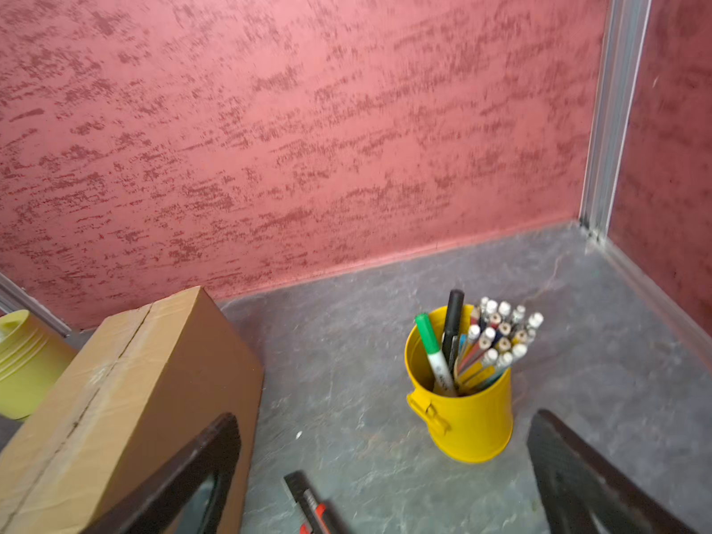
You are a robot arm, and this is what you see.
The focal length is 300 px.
Question: If you use the yellow pen cup at x=469, y=423 as a reference, is the box at x=167, y=368 on the left or the right in the photo?
A: right
B: left
Answer: B

Question: Is it true that advancing the gripper 0.08m would make its fingertips undershoot the yellow pen cup at x=469, y=423?
A: Yes
B: No
Answer: A

Question: keeping the gripper still, which horizontal direction in the frame should the red-and-black utility knife at x=315, y=516 go to line up with it?
A: right
B: left
Answer: A

Question: To drag the yellow pen cup at x=469, y=423 across to the red-and-black utility knife at x=315, y=516, does it go up or down in the image?
A: down
B: up
Answer: A

Question: On screen, relative to the box at x=167, y=368, is the red-and-black utility knife at x=315, y=516 up or down?
A: up
B: down
Answer: B

